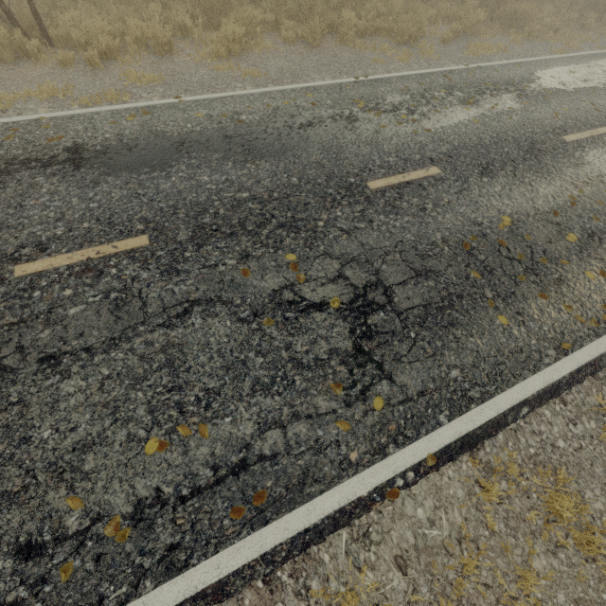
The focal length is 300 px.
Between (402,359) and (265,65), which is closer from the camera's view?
(402,359)

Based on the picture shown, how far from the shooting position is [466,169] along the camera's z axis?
5547mm

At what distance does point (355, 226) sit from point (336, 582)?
13.4ft

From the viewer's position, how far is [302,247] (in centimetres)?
422

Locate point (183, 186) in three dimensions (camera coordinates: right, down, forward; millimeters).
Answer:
(-1827, -1783, 4621)

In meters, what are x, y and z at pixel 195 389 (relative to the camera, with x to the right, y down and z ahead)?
(-1.12, 0.90, 3.14)

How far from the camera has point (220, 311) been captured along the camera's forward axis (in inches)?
142

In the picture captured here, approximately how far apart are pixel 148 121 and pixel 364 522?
686cm

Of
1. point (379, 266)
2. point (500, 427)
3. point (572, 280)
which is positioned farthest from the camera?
point (572, 280)

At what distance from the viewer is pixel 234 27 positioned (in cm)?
716

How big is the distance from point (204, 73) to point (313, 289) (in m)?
6.48

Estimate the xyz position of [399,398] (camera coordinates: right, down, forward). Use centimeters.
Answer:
(106, 105, 336)

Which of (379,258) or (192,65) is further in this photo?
(192,65)

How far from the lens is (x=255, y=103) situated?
618 cm

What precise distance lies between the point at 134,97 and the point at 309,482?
25.0ft

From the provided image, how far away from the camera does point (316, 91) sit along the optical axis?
22.0 ft

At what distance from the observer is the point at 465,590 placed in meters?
2.72

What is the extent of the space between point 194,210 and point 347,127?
3.60 metres

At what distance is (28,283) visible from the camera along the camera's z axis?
11.6 ft

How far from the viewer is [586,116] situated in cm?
714

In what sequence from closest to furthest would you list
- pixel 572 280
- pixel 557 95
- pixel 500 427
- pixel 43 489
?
pixel 43 489 → pixel 500 427 → pixel 572 280 → pixel 557 95

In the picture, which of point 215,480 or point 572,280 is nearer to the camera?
point 215,480

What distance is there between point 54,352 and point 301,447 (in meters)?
2.74
